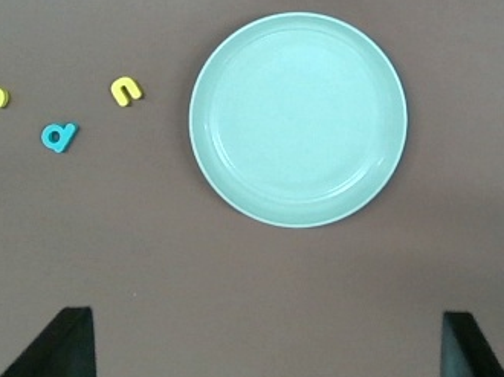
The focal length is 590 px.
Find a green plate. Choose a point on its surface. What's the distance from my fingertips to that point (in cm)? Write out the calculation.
Where the fingertips would meet: pixel (273, 324), depth ≈ 16.4 cm
Green plate: pixel (300, 119), depth ≈ 56.0 cm
Ahead = object depth − fingertip depth = 56.0 − 16.4 = 39.6 cm
Right of the fingertips ≈ -0.1 cm
Down from the fingertips ≈ -5.0 cm
Distance = √(ahead² + right² + down²) = √(39.6² + (-0.1)² + (-5.0)²) = 39.9 cm
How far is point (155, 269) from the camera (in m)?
0.583
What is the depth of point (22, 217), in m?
0.574
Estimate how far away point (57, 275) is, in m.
0.582
